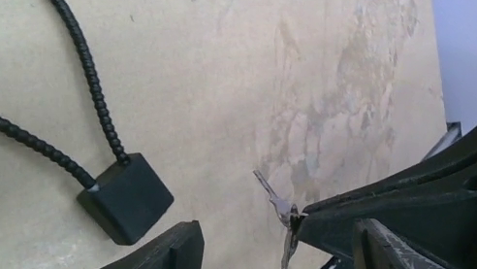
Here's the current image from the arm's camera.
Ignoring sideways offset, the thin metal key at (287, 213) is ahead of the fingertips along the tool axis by 3.1 cm.
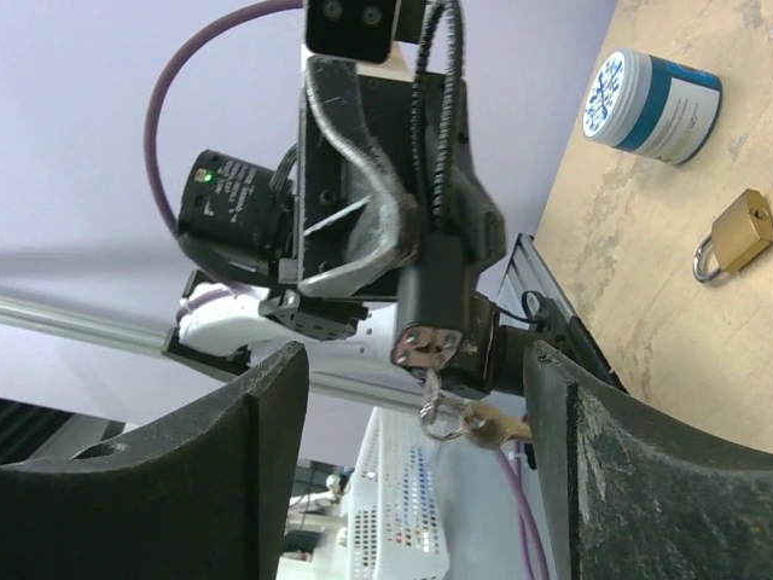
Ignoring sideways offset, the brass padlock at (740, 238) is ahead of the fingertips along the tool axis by 11.9 cm.
